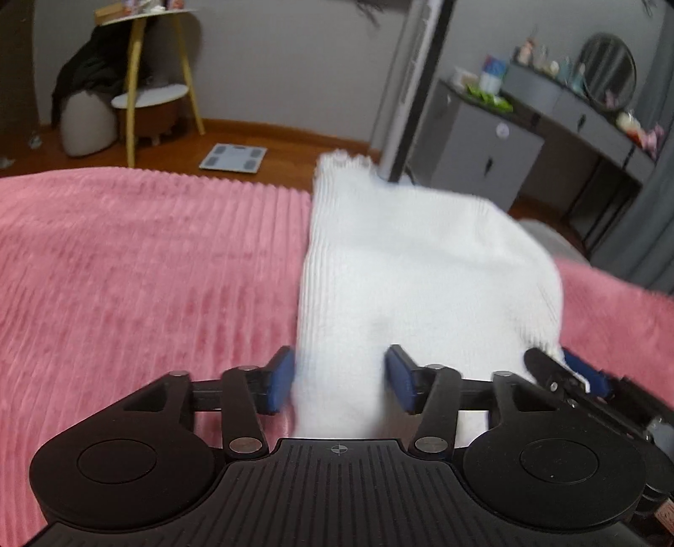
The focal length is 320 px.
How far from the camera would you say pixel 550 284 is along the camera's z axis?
0.724 feet

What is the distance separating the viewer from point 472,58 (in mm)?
1045

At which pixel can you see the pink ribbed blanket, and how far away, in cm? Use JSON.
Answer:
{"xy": [148, 261], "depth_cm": 21.1}

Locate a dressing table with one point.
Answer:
[590,114]

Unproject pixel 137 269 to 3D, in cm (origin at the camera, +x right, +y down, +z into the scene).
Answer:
(-15.2, -0.7, 20.4)

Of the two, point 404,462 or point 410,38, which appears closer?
point 404,462

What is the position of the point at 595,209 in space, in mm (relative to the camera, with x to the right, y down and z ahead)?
(1554, -414, 1388)

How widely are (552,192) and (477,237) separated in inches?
70.25

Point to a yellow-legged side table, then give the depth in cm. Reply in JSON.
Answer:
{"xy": [132, 77], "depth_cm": 87.2}

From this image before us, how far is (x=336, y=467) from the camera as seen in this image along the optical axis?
0.180 feet

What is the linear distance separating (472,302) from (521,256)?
8.1 centimetres

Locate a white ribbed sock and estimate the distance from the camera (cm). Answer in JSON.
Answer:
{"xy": [421, 261], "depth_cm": 22.2}

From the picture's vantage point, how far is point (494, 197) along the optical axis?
1157 mm

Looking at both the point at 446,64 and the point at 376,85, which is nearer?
the point at 446,64

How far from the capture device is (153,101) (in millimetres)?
1037

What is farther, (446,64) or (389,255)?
(446,64)

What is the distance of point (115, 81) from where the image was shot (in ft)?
3.157

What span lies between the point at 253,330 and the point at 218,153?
134.7 cm

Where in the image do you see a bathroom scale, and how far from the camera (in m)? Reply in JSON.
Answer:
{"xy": [233, 158], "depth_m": 1.283}

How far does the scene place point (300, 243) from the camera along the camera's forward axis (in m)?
0.253

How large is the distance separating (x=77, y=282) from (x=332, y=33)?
1455 mm

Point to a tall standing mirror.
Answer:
(409, 84)

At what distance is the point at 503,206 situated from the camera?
1.185m
